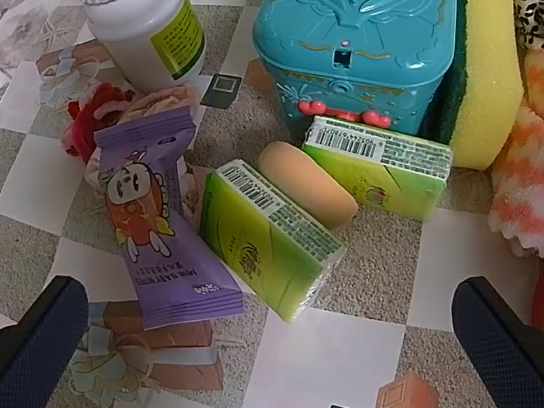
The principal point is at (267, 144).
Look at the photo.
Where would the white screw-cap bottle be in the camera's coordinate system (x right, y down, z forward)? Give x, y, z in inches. (-2.6, -2.9, 8.0)
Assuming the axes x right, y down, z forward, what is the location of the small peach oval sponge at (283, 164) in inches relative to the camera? (0.3, 0.1, 7.1)
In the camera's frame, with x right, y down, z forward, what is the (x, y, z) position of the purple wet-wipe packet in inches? (-1.5, 2.0, 6.9)
